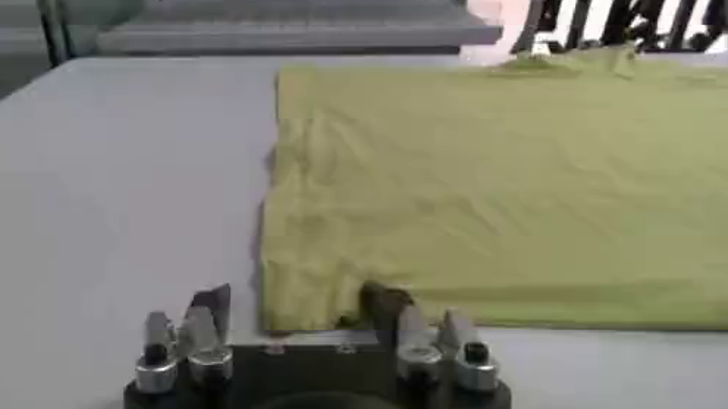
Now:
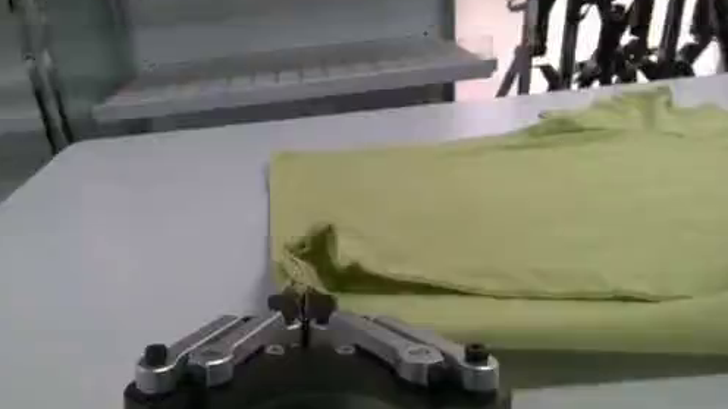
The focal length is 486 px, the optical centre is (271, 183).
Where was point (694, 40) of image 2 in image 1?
[706, 31]
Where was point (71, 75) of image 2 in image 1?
[78, 3]
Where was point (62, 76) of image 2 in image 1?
[69, 3]
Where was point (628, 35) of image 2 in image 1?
[639, 18]
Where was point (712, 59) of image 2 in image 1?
[719, 50]
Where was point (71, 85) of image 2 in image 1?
[78, 13]
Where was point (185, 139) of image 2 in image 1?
[185, 64]
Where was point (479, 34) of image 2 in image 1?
[489, 0]
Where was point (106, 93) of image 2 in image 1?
[112, 22]
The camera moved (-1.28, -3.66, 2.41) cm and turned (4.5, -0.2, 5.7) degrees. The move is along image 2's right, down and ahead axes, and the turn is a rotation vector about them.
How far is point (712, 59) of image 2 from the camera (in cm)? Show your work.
In image 1: (719, 50)
Lens distortion: small
With the camera's turn undone = (719, 50) rotated by (-4.5, 0.2, -5.7) degrees = (699, 47)
Shift in x = 699 - 712 = -13 px
Pixels from centre = 699 - 271 = 428 px
Depth = (focal length * move right - pixels from centre * move ahead) / shift = (486 * (-1.28) - 428 * 2.41) / (-13) = (-622.08 - 1031.48) / (-13) = -1653.56 / (-13) = 127.2 cm
